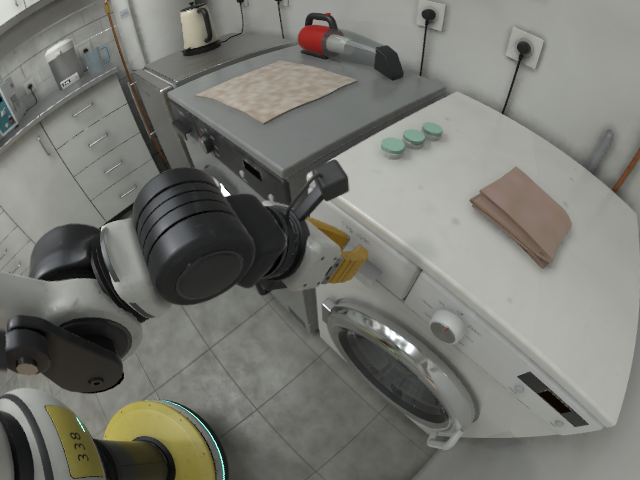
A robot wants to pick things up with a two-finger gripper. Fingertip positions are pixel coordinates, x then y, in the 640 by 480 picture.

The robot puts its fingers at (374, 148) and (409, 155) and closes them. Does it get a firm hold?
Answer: Yes

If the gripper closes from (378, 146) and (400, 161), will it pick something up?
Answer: Yes

